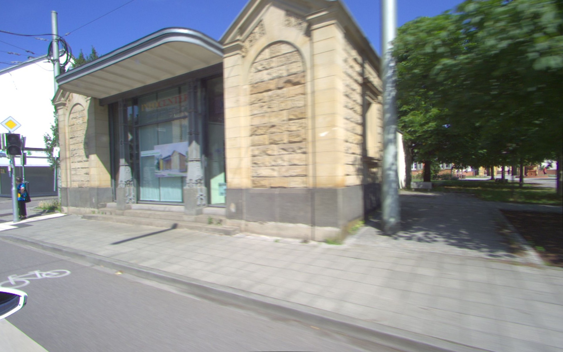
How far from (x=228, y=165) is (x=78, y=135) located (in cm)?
787

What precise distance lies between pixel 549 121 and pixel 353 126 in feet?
14.5

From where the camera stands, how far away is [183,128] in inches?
325

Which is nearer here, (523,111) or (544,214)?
(523,111)

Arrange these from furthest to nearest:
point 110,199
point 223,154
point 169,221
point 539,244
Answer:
point 110,199 > point 169,221 > point 223,154 > point 539,244

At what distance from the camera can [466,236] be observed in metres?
5.72

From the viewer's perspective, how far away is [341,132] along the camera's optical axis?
7.46 meters

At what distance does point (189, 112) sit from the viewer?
28.0ft

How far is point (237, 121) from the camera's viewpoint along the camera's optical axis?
23.0ft

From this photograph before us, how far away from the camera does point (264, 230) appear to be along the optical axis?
21.7 feet

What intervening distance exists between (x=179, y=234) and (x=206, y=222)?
819mm

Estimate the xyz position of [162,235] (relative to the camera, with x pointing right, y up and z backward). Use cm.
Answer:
(-281, -124, -680)

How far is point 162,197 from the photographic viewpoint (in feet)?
31.7

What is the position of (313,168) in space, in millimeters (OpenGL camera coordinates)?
(663, 253, -5967)

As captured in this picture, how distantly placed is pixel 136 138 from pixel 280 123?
6600 mm

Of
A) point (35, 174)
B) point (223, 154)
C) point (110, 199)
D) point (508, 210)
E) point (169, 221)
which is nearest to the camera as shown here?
point (223, 154)

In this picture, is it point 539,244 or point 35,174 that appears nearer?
point 539,244

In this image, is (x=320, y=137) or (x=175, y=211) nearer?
(x=320, y=137)

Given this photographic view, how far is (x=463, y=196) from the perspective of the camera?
12632 millimetres

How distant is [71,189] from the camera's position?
11.6 metres

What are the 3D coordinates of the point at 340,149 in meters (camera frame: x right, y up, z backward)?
(1.51, 0.79, -7.42)

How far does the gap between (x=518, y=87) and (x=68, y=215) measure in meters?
13.4

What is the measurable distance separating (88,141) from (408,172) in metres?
45.2
